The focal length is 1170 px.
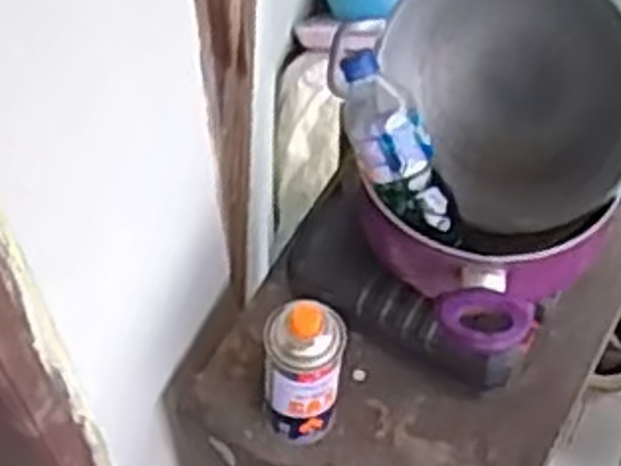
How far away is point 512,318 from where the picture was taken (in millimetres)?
964

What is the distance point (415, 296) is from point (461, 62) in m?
0.222

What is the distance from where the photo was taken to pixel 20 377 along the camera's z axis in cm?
82.4

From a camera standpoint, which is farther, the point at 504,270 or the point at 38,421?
the point at 504,270

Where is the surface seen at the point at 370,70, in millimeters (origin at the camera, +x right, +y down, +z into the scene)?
(52, -142, 1019)

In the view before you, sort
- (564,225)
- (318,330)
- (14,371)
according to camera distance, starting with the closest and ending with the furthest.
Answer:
(14,371) < (318,330) < (564,225)

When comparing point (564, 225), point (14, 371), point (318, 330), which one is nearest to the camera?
point (14, 371)

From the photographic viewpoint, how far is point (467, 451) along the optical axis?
1.115 meters

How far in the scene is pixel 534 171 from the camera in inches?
42.89

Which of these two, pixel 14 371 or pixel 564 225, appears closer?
pixel 14 371

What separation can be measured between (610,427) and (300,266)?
1.287 metres

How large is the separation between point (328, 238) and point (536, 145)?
0.704ft

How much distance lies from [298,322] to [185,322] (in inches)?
7.59

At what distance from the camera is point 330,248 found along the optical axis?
1109 millimetres

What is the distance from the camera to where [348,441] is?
43.73 inches

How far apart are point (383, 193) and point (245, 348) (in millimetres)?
214

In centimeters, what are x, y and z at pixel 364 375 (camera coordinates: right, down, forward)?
(5.3, 13.9, 113.6)

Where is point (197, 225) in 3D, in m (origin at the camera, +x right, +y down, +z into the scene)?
(-0.099, -0.007, 1.040)

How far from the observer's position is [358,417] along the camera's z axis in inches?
44.20

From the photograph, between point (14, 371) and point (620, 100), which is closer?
point (14, 371)

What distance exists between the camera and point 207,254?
109.6 centimetres

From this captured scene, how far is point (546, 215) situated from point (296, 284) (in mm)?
247

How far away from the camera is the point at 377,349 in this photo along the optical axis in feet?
3.771
